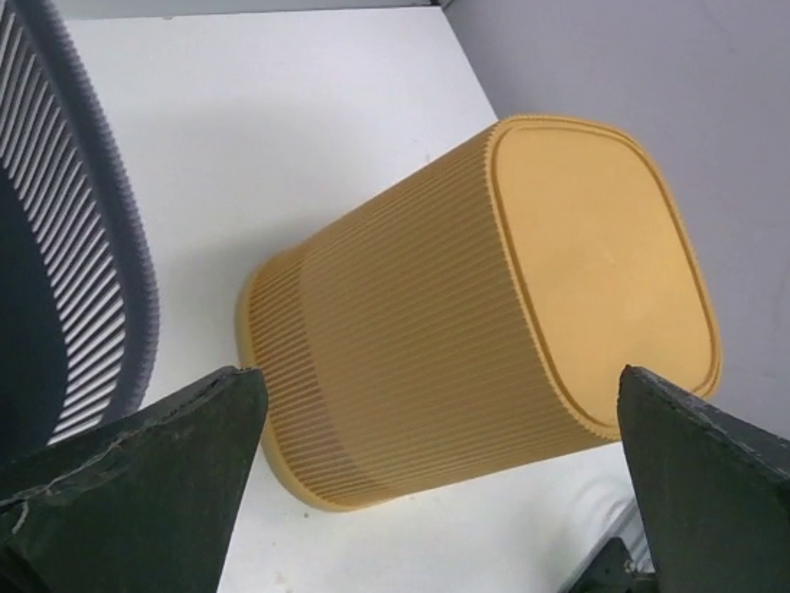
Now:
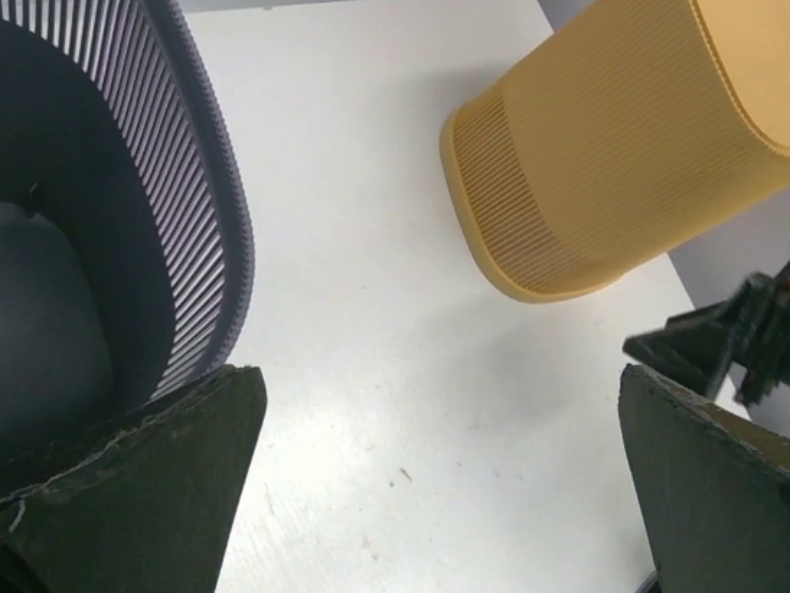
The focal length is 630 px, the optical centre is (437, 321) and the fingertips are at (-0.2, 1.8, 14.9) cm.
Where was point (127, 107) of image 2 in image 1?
[6, 133]
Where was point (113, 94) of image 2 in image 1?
out of view
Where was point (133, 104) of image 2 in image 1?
[15, 132]
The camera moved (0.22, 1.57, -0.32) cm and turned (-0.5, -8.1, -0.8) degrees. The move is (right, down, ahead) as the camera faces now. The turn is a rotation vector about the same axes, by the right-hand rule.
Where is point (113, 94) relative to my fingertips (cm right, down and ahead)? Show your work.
In image 1: out of view, so can't triangulate
Estimated depth ≈ 29.9 cm
Right of the camera ≈ -15.6 cm
Down from the camera ≈ -11.1 cm
Offset = (right, down, depth) - fingertips = (-15.6, -11.1, 29.9) - (-0.2, 1.8, 14.9) = (-15.4, -12.9, 15.0) cm
Between the fingers? no
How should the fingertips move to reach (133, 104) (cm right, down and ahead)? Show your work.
In image 1: (15, 132)
Lens distortion: small
Without the rotation = (15, 132) rotated by (0.5, 8.1, 0.8) degrees = (135, 136)
Shift in y = 136 - 104 = 32 px
Pixels from centre = 136 - 321 = -185 px
Depth = (focal length × move down - pixels from centre × move ahead) / shift = (630 × 1.57 - (-185) × (-0.32)) / 32 = (989.1 - 59.2) / 32 = 929.9 / 32 = 29.1 cm
Right of the camera ≈ -14.2 cm
Down from the camera ≈ -10.3 cm
Offset = (right, down, depth) - fingertips = (-14.2, -10.3, 29.1) - (-0.2, 1.8, 14.9) = (-14.0, -12.1, 14.2) cm
Between the fingers? no
